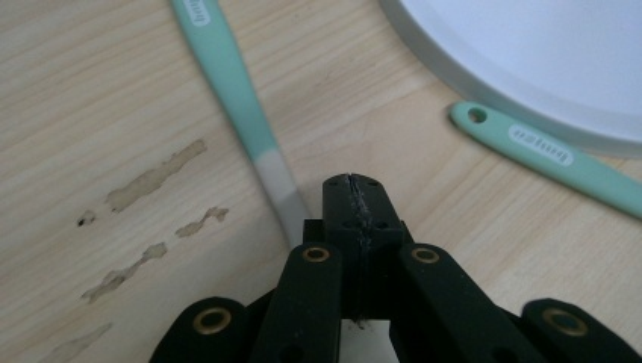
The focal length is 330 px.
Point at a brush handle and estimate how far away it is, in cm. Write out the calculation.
Pixel: (515, 139)
Endpoints: (541, 173), (557, 139)
Apparent size = √((557 − 541)² + (173 − 139)²) = 38 px
Actual size ≈ 1.4 cm
Depth = focal length × actual size ÷ apparent size = 330 × 1.4 ÷ 38 = 12.2 cm
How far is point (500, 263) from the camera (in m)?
0.113
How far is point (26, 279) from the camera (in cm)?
10.6
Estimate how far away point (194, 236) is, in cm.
11.2
